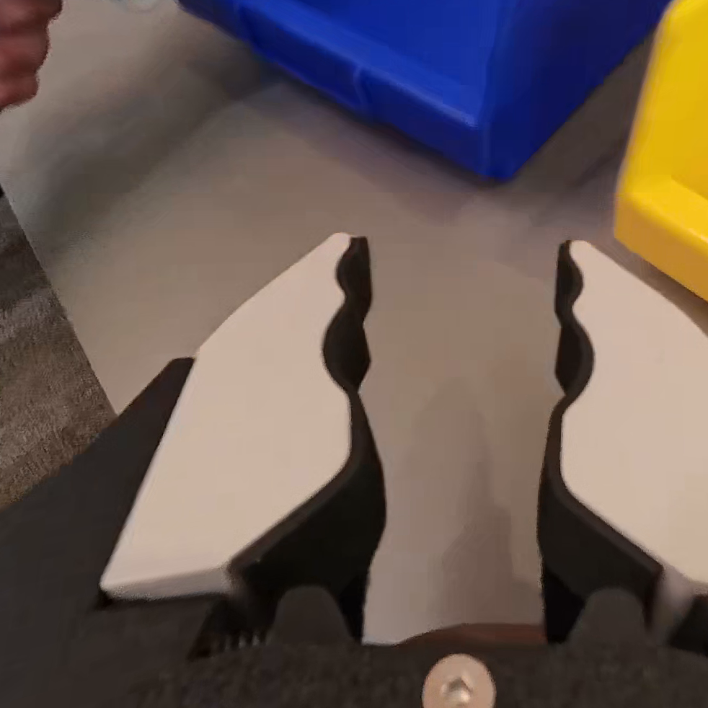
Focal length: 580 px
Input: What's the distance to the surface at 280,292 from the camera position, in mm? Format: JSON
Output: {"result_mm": 109}
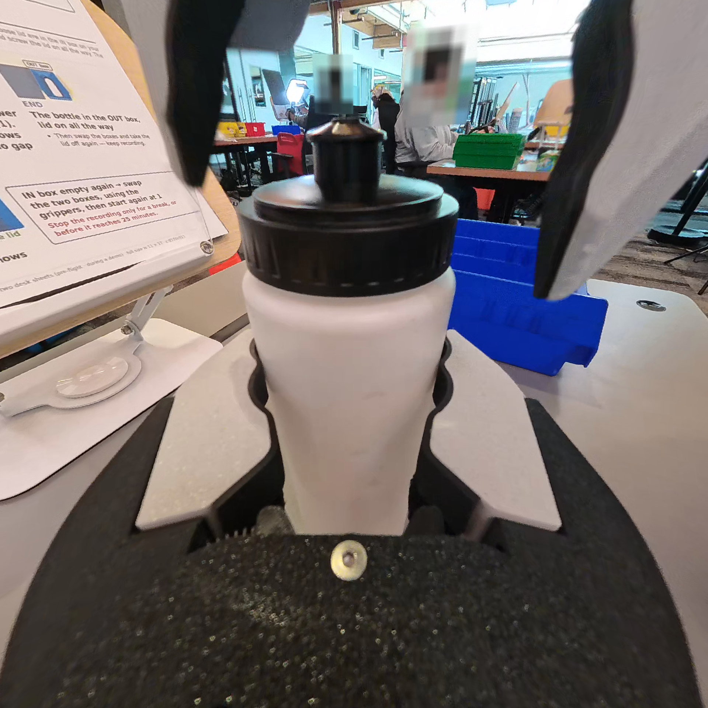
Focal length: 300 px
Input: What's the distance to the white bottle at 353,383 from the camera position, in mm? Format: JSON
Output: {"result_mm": 88}
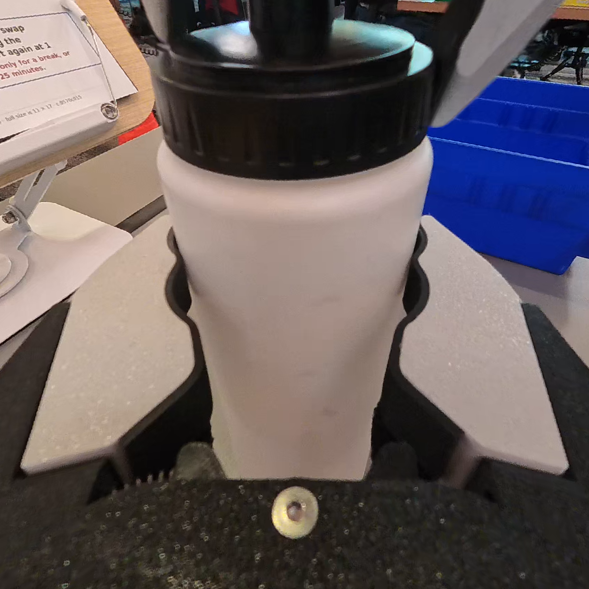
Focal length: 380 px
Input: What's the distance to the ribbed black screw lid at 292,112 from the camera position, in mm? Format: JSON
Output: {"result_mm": 63}
